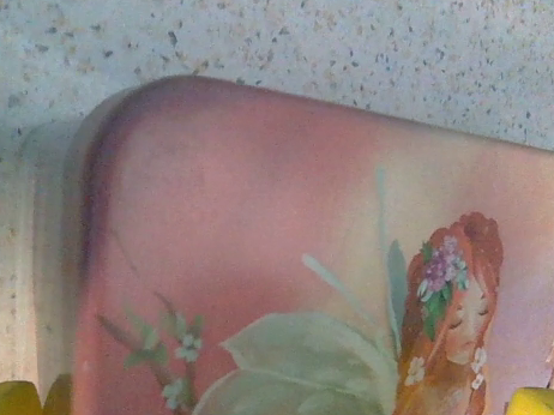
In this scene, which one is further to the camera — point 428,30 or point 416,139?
point 428,30

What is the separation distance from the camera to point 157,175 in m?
0.061

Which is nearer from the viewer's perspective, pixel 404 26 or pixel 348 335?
pixel 348 335

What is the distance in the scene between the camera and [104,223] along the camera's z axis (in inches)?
2.31

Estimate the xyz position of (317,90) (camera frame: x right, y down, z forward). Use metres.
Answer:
(0.015, -0.043, 0.175)

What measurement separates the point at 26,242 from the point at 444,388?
0.361 feet

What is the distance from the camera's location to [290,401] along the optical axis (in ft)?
0.238

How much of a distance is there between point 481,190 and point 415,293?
0.086 feet

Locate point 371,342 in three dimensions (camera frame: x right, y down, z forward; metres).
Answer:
(0.017, 0.024, 0.081)

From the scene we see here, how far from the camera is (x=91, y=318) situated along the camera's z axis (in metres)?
0.059

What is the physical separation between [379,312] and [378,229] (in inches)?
0.58

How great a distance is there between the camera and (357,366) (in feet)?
0.262

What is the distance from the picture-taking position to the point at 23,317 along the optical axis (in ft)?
0.410

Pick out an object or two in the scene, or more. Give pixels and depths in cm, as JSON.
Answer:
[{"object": "lid", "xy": [279, 263], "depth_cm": 7.0}]

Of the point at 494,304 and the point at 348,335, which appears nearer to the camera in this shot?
the point at 348,335

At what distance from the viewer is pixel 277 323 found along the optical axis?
0.071 meters

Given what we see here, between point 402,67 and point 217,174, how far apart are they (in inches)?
6.19

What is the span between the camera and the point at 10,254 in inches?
4.80
